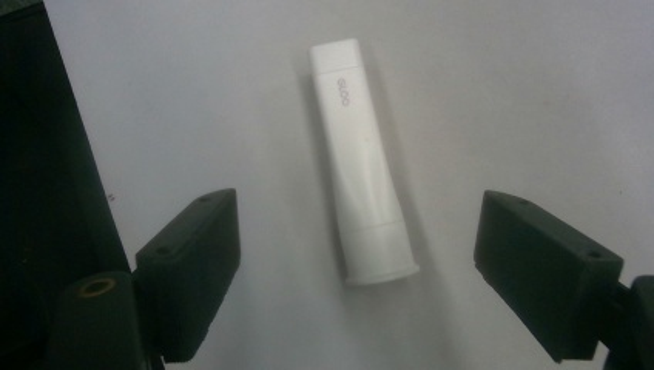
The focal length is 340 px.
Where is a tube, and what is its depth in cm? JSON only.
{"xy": [363, 162], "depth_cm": 11.9}
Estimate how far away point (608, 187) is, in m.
0.138
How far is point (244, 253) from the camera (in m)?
0.137
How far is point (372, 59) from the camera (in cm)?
14.5
